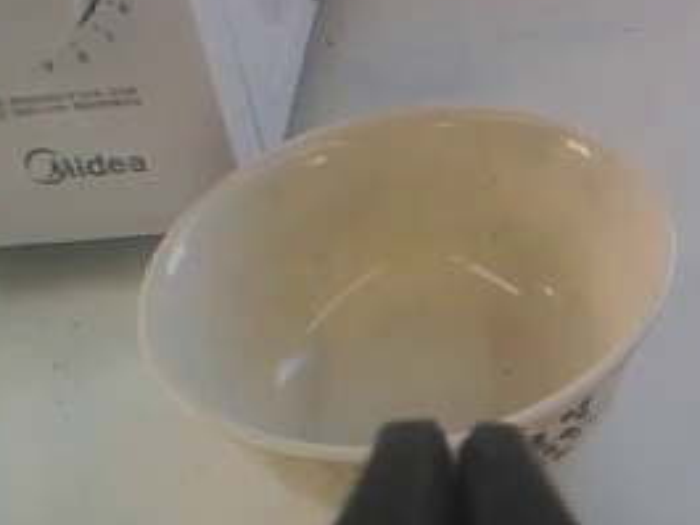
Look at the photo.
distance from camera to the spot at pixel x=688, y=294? ~383 millimetres
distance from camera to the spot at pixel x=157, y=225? ~410 millimetres
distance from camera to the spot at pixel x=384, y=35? ~533 millimetres
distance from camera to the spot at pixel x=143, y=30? ~354 millimetres
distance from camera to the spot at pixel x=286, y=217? ~367 millimetres
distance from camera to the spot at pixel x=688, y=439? ~340 millimetres
